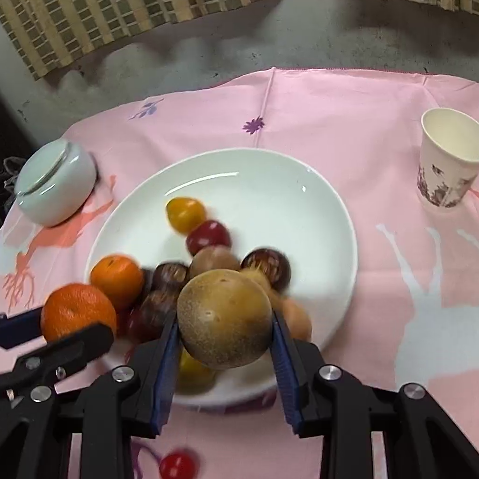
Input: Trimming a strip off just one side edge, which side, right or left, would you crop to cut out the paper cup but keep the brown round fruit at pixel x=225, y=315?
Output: Right
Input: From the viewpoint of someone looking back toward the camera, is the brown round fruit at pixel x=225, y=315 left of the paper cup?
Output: No
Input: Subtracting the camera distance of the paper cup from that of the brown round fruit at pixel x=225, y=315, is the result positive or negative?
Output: Negative
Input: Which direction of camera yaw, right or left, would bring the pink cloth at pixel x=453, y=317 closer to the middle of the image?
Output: Right
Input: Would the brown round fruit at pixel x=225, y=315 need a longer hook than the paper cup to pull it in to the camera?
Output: No
